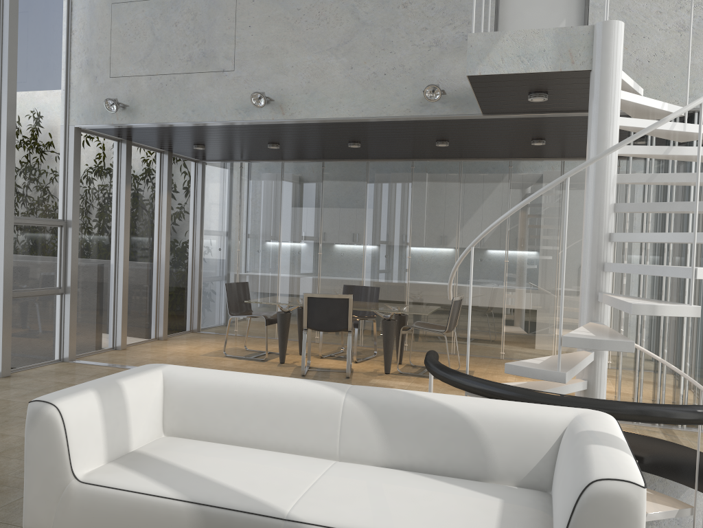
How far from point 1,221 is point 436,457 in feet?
17.1

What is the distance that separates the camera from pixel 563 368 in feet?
11.3

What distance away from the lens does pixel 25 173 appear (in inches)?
253

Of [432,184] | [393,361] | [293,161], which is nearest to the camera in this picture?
[393,361]

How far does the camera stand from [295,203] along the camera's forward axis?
910 centimetres

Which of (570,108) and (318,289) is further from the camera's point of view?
(318,289)

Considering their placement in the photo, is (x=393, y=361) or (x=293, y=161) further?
(x=293, y=161)

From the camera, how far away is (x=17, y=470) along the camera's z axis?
147 inches

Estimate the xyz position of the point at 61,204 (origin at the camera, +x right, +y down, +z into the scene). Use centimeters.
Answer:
(-330, -67, 692)

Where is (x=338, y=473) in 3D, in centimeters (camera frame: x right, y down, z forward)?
(-6, 97, 284)

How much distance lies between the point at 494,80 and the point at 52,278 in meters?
5.24

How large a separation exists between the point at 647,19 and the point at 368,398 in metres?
4.21

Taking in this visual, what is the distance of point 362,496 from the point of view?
2.58 meters

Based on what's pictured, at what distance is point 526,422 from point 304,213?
259 inches

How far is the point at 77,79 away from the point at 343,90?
3186 mm

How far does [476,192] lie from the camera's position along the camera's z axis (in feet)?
27.3

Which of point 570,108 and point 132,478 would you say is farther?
point 570,108

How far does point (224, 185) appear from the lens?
9430mm

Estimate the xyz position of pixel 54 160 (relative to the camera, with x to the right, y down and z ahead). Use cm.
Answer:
(-331, -115, 680)

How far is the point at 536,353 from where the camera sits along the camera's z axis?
811cm

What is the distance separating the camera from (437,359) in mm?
4192

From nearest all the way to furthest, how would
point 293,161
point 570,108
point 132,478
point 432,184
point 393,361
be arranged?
point 132,478
point 570,108
point 393,361
point 432,184
point 293,161

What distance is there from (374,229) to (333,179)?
96 cm
